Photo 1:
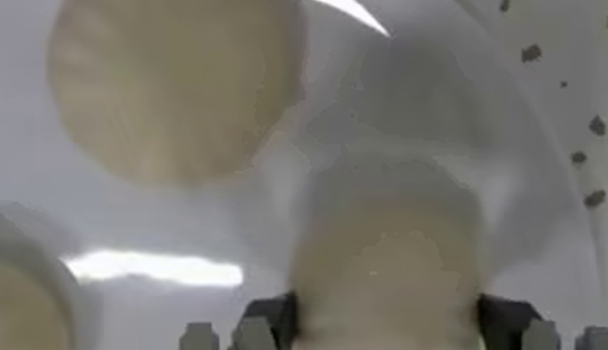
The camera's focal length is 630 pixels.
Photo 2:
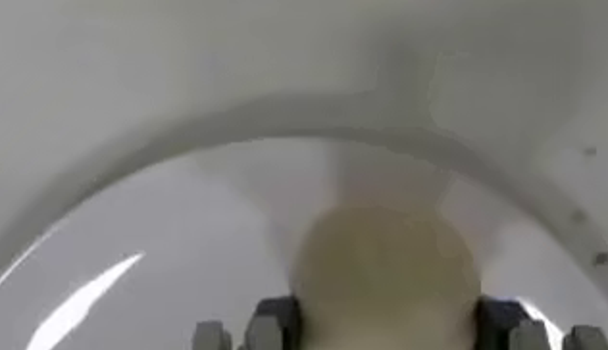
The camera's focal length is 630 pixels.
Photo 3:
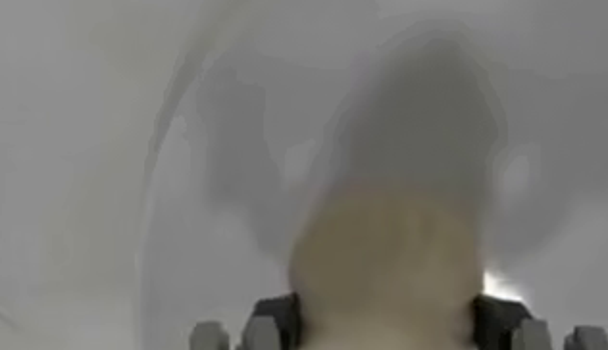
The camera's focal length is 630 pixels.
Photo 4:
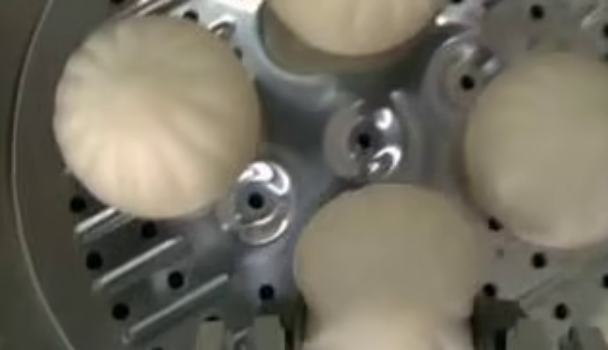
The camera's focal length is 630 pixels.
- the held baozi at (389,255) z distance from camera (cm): 22.2
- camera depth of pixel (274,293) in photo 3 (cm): 25.2
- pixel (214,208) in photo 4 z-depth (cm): 26.3
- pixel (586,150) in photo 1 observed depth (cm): 24.6
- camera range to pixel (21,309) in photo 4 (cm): 24.9
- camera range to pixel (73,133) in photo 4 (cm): 23.0
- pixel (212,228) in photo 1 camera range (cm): 24.9
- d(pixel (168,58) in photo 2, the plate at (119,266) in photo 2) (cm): 10.2
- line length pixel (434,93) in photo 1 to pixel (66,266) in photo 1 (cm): 15.6
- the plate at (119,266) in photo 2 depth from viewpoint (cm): 30.3
